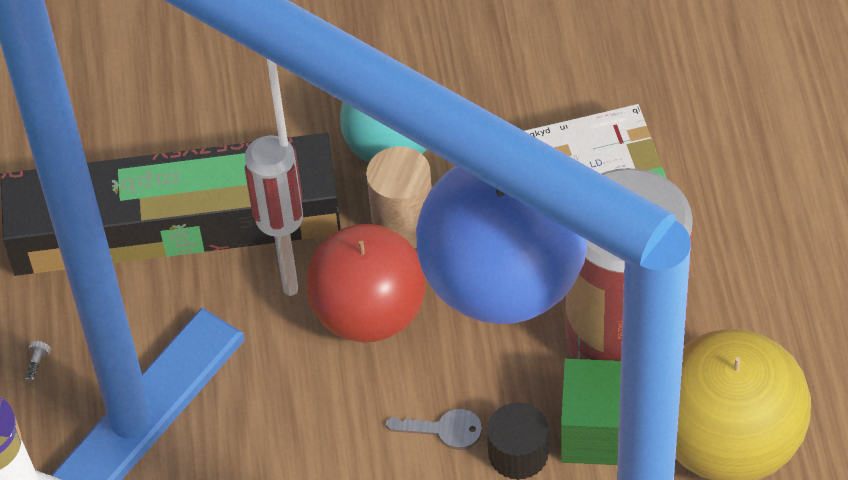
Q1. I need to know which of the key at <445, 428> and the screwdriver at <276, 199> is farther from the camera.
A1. The farther one is the key.

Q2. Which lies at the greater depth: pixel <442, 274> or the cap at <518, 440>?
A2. The cap at <518, 440> is the more distant one.

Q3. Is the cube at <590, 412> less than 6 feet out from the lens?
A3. Yes.

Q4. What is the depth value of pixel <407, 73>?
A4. Maybe 3.2 feet.

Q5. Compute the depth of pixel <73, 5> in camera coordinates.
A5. Pixel <73, 5> sits about 5.3 feet away.

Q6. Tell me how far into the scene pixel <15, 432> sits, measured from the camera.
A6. About 3.7 feet.

